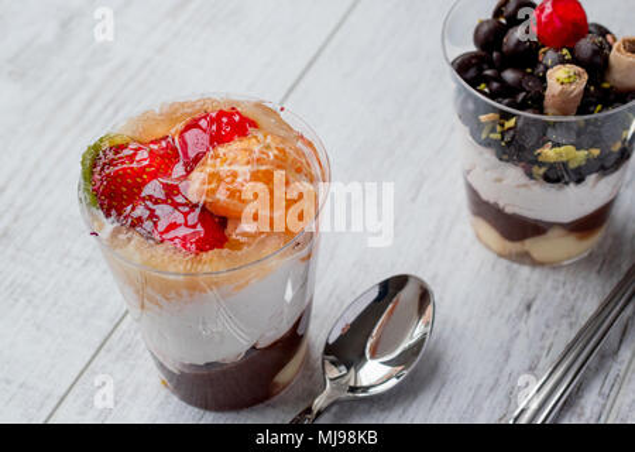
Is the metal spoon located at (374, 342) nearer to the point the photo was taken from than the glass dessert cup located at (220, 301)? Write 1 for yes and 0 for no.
0

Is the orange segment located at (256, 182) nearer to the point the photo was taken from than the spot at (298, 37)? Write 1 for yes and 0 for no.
1

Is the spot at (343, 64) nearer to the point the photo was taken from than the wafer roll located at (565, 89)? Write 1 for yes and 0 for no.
0

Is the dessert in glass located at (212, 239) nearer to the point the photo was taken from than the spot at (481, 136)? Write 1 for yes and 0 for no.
1

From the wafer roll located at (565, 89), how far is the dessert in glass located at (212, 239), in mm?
About 130 millimetres.

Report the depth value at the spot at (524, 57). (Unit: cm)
About 44.4 centimetres.

